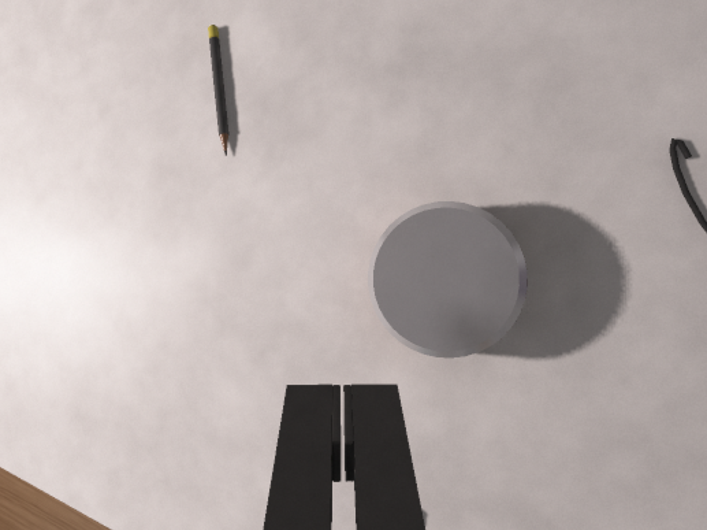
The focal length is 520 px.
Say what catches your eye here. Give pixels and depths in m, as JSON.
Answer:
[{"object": "can", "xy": [447, 280], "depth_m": 0.279}, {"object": "pen", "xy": [219, 85], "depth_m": 0.355}]

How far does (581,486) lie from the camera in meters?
0.291

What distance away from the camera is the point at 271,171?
34.9 cm

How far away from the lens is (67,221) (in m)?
0.398

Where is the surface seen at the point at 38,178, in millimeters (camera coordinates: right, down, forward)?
(-256, -70, 408)

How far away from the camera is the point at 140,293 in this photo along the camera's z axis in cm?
37.6

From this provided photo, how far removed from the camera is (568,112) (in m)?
0.298

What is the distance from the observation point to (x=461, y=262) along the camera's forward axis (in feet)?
0.911

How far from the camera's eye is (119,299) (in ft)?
1.251

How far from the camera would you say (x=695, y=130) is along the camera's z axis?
11.06 inches

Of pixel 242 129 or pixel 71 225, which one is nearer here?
pixel 242 129

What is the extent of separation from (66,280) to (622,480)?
1.309 ft

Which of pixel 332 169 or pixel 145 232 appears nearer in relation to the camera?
pixel 332 169

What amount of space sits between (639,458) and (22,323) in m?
0.441

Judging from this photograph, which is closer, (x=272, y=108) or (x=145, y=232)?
(x=272, y=108)

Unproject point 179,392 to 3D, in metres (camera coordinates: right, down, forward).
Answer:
(-0.124, 0.091, 0.364)

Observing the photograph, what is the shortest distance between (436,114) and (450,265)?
3.94 inches

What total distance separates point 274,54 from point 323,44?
0.036m
